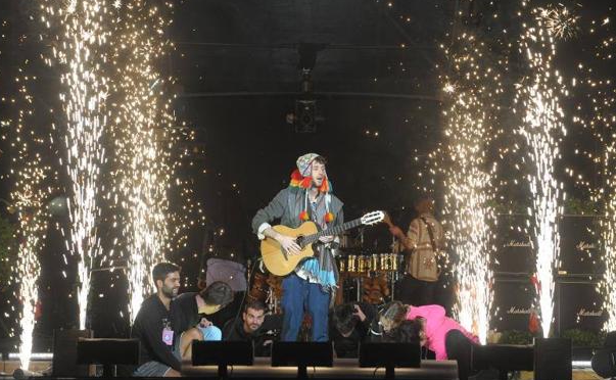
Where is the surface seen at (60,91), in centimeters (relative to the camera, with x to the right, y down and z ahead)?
(-401, -160, 1800)

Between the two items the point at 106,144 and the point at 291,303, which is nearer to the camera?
the point at 291,303

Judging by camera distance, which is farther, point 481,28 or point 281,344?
point 481,28

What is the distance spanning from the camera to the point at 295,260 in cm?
1174

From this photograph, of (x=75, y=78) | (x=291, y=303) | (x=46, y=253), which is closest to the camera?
(x=291, y=303)

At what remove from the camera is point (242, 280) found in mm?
17434

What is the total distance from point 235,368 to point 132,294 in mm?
6309

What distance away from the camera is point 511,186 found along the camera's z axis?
18636mm

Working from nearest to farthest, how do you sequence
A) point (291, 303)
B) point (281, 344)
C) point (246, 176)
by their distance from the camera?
1. point (281, 344)
2. point (291, 303)
3. point (246, 176)

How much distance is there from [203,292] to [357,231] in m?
9.71

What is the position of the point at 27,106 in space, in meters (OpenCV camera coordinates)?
(-4.70, -1.39, 18.56)

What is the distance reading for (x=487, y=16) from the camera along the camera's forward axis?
730 inches

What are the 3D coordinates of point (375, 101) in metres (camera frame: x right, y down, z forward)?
(1.53, -2.01, 25.24)

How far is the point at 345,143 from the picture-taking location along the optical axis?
24972 mm

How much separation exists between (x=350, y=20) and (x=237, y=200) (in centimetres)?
666

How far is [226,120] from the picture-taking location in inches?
1003

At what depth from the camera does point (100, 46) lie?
16382mm

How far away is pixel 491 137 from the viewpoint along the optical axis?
64.5ft

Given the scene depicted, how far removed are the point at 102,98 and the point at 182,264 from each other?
22.1 feet

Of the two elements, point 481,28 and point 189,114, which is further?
point 189,114

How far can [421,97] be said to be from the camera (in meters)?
21.2

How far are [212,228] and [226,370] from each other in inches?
531

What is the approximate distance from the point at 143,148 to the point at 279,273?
8766 millimetres
